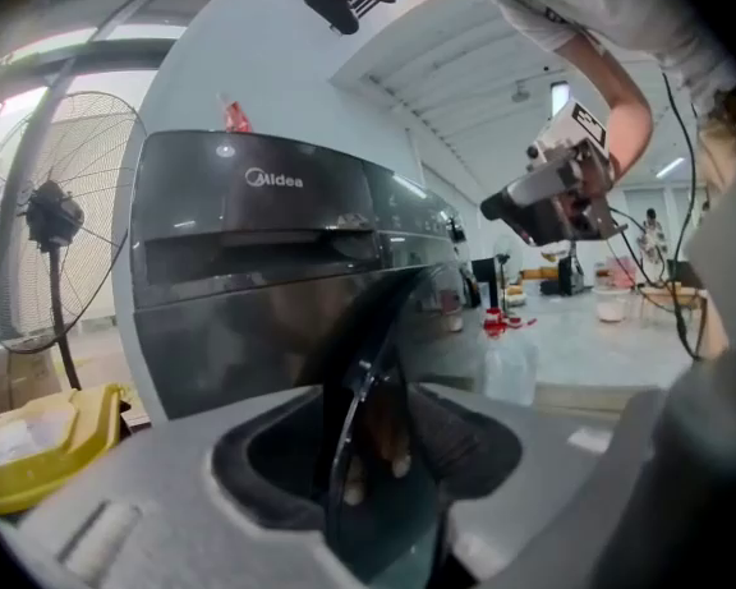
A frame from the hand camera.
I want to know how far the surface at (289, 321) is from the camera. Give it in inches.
approx. 4.7in
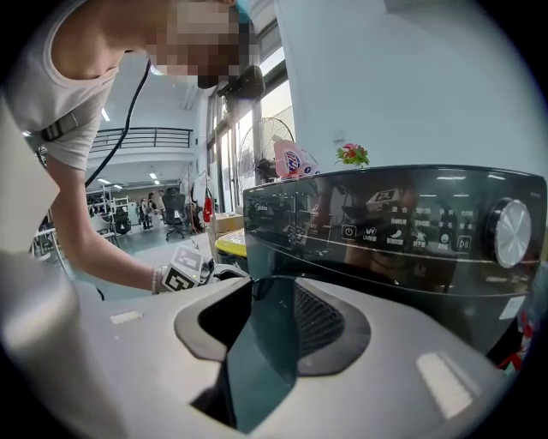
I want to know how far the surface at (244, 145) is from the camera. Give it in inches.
approx. 82.2in
